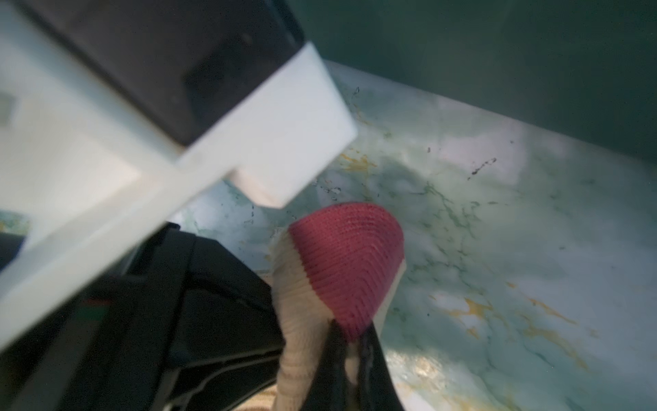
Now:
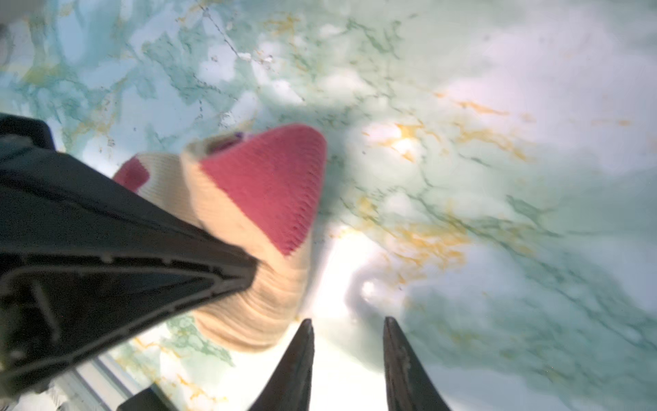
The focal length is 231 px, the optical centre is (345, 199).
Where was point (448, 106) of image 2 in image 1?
[518, 298]
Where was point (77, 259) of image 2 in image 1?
moved
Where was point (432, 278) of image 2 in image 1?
out of view
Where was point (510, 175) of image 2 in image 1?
[572, 380]
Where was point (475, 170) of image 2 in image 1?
[538, 365]
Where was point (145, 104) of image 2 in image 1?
hidden
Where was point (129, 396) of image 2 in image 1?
out of view
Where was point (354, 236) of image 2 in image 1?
[408, 393]
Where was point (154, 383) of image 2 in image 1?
out of view
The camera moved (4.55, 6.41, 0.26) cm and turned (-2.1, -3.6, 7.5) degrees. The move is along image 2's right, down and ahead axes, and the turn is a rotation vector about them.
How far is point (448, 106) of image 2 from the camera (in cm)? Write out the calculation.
Match in image 1: (518, 298)
Lens distortion: small
With the camera's turn undone = (518, 298) rotated by (2.1, 3.6, -7.5) degrees = (551, 268)
Disparity in y = 268 − 106 = 162 px
Pixels from centre = 268 − 199 = 69 px
Depth = (focal length × move down − pixels from centre × move ahead) / disparity = (231 × 6.41 − 69 × 0.26) / 162 = (1480.71 − 17.94) / 162 = 1462.77 / 162 = 9.0 cm
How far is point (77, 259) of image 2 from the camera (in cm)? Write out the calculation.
Match in image 1: it moved, so can't triangulate
Depth ≈ 6.7 cm
